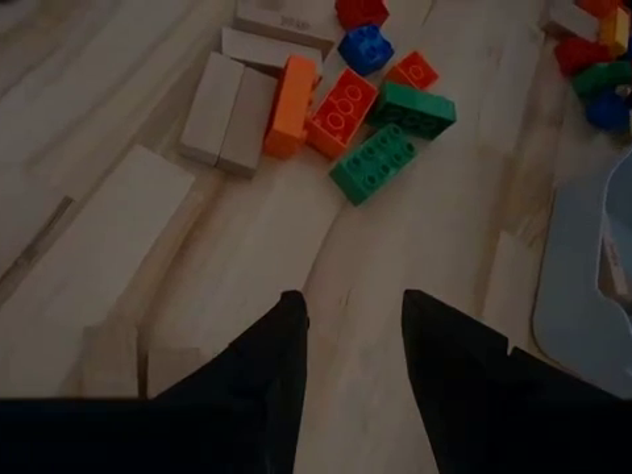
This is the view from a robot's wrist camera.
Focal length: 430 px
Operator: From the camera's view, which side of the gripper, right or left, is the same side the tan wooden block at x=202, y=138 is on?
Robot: left
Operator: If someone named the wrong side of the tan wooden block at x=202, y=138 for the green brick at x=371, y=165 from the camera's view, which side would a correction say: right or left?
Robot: right
